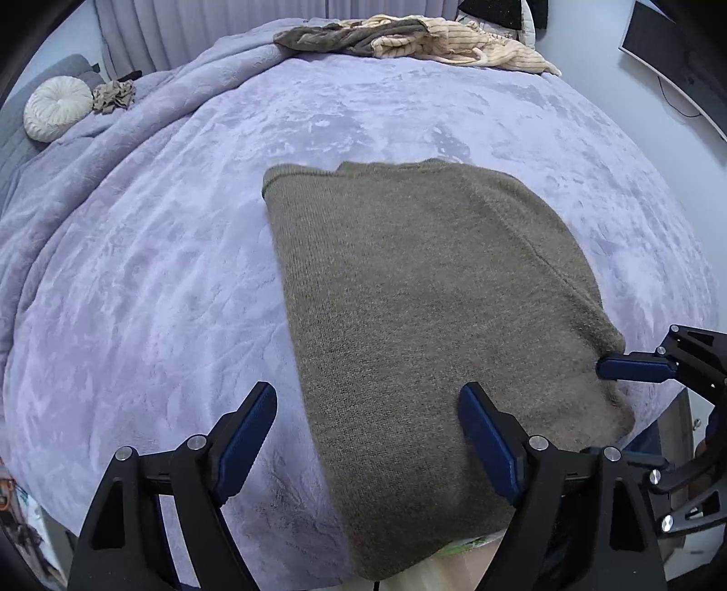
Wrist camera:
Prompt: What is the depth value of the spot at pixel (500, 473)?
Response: That's 6.8 cm.

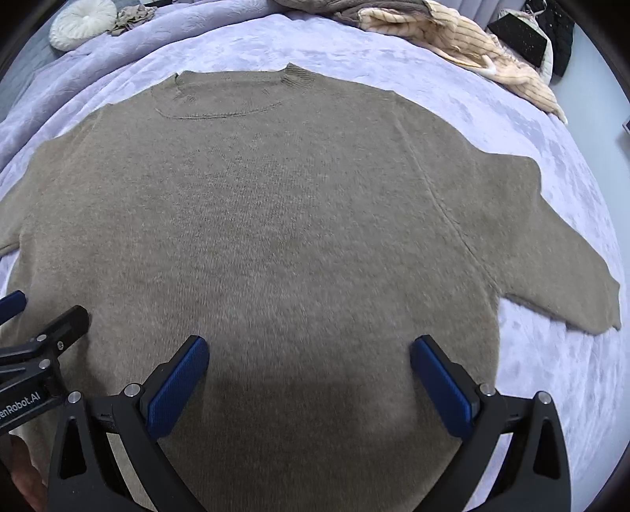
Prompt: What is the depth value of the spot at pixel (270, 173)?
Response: That's 12.9 cm.

